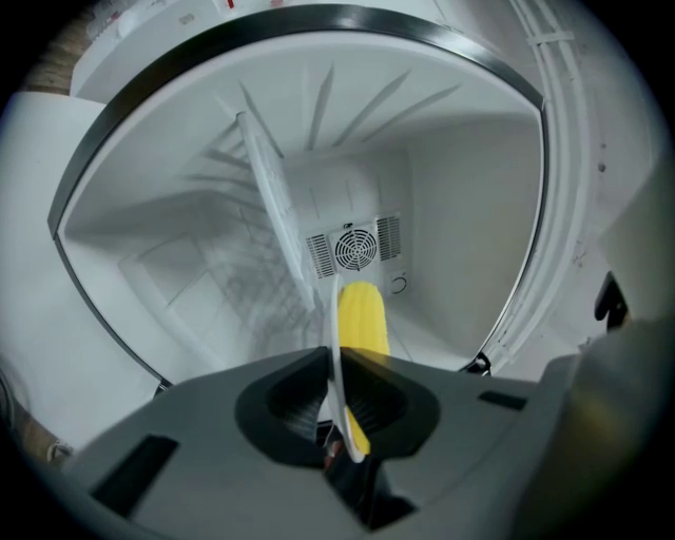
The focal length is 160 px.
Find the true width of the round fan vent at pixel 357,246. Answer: I'd say 8.1 cm.
